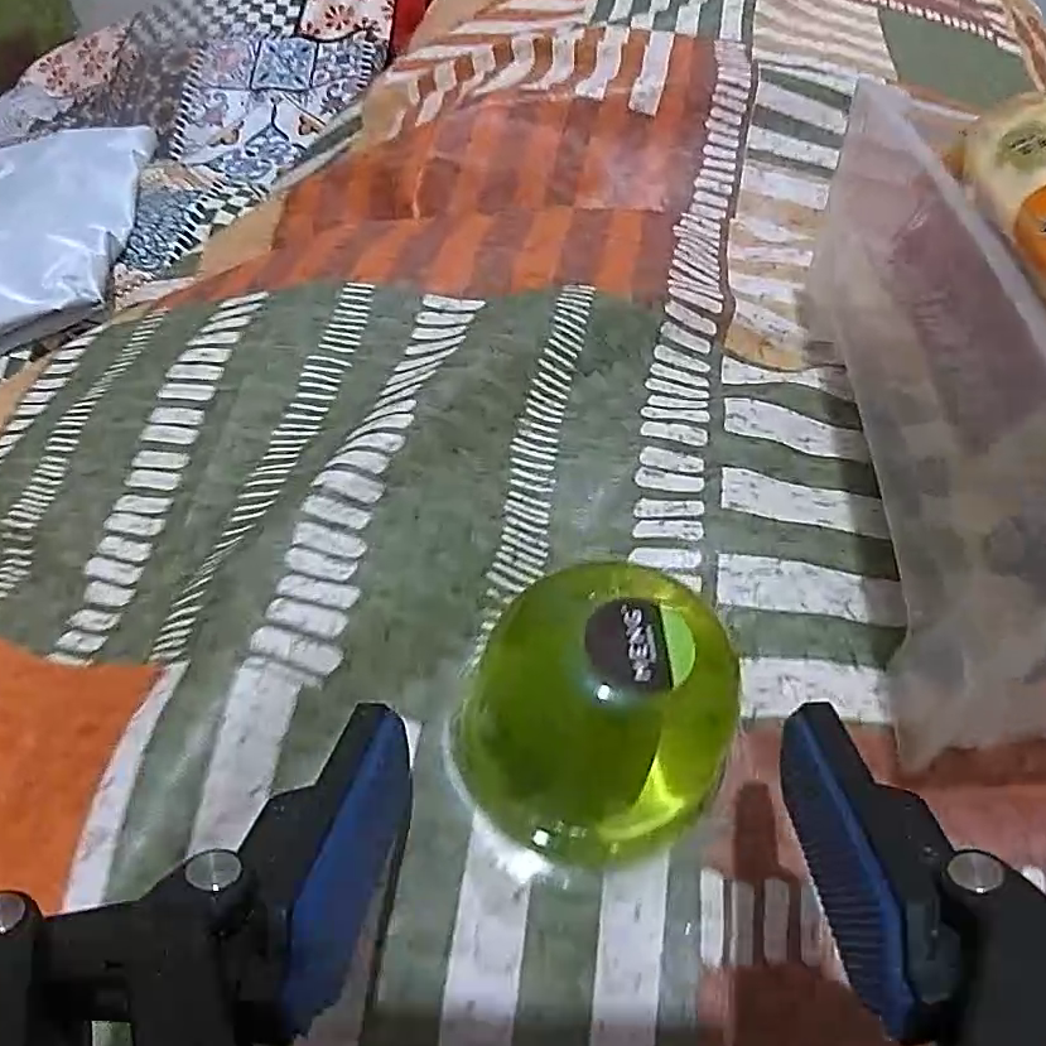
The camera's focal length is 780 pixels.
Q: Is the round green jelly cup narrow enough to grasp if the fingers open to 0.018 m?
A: no
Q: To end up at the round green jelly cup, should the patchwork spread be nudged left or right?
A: right
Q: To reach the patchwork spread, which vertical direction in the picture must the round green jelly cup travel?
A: up
